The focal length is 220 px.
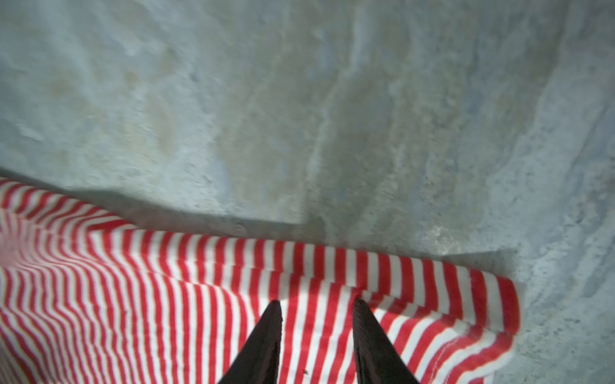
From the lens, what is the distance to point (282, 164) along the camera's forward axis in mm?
94

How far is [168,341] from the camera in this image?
0.450ft

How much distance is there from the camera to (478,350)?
3.82 inches

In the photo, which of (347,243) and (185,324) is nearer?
(347,243)

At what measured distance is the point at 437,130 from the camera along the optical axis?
80 millimetres

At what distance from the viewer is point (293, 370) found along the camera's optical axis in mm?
125

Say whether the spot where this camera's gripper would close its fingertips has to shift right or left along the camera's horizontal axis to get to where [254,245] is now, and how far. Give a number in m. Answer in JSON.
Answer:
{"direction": "left", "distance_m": 0.028}

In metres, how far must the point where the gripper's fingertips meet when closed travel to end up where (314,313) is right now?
0.015

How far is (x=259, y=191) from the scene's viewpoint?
10.0 centimetres

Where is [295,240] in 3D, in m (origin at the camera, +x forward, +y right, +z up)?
(0.105, -0.009, -0.023)

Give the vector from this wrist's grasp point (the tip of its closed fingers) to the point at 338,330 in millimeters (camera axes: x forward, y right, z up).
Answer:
(16, 13, -17)

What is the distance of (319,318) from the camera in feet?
0.356

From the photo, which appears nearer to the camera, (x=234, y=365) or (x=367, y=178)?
(x=234, y=365)

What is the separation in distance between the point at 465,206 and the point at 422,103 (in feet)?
0.138

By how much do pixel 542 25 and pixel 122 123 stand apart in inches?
6.54

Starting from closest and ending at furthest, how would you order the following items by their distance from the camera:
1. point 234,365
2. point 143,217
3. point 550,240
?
point 234,365
point 550,240
point 143,217

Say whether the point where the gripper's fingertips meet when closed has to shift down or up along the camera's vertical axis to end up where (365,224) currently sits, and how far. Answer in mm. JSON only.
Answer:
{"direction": "up", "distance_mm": 36}

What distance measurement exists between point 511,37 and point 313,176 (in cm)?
7.9

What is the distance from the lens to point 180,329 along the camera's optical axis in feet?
0.434

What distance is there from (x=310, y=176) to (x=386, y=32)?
0.182ft

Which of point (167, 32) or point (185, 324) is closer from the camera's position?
point (167, 32)

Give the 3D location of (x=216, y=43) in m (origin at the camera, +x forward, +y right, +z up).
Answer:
(0.084, -0.039, 0.053)

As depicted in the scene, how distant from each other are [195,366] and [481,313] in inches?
6.66

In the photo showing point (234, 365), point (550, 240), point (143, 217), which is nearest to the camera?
point (234, 365)

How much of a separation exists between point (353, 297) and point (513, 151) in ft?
0.272

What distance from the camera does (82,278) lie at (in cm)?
12.7

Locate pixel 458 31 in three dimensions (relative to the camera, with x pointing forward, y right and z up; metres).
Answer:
(0.070, 0.046, 0.048)
